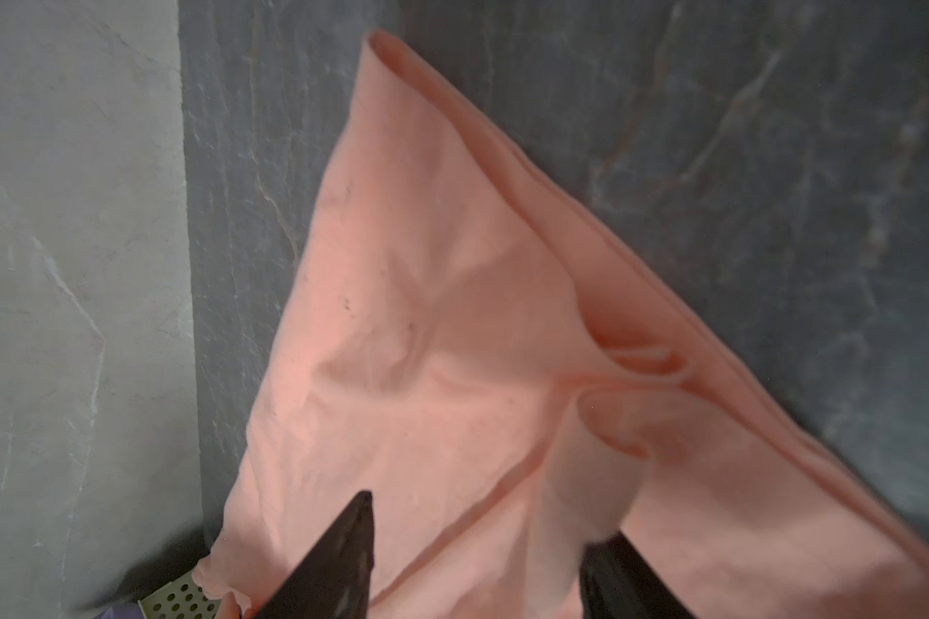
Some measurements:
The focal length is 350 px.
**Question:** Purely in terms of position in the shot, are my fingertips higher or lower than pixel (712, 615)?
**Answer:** higher

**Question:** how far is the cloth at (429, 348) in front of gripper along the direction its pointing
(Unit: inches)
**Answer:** 2

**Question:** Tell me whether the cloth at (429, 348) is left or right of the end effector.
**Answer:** left

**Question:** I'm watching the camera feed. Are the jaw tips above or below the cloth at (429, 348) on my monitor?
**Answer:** below

